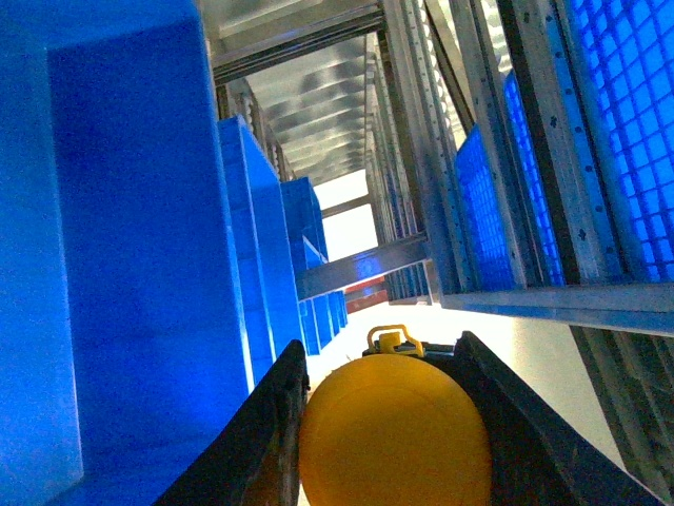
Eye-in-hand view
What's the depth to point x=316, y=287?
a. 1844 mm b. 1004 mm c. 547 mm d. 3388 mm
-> b.
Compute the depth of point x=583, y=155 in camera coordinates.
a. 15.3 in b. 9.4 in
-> a.
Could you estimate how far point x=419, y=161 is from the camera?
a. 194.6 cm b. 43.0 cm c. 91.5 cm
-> c.
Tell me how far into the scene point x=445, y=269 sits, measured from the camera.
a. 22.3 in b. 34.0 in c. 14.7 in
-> b.
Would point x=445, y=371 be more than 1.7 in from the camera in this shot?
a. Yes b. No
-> a.
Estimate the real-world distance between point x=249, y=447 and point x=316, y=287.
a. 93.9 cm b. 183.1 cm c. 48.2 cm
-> a.
